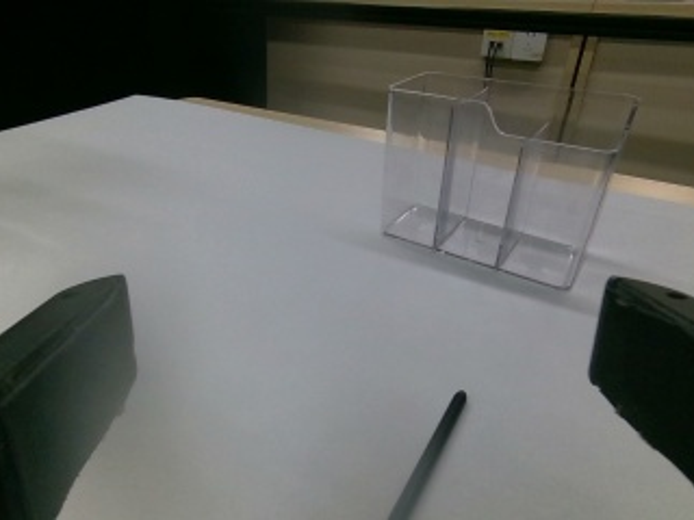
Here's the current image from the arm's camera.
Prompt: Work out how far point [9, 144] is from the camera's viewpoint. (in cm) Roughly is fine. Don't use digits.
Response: Forty-nine centimetres

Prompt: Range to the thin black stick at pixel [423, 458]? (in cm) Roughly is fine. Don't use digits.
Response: Eighteen centimetres

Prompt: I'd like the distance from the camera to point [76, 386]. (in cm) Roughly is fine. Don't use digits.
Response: Seven centimetres

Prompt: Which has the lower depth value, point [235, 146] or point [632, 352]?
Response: Point [632, 352]

